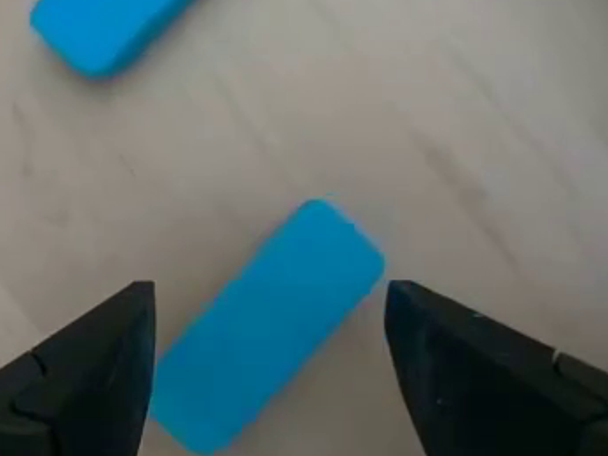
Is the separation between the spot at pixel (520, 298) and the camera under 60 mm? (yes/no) No.
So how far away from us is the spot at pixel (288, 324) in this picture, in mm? 120 mm.
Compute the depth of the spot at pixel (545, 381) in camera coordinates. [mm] 73 mm.
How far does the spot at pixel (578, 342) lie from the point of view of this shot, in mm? 142 mm.
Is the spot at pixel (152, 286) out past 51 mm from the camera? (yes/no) Yes.
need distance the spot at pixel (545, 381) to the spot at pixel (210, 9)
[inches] 4 in.
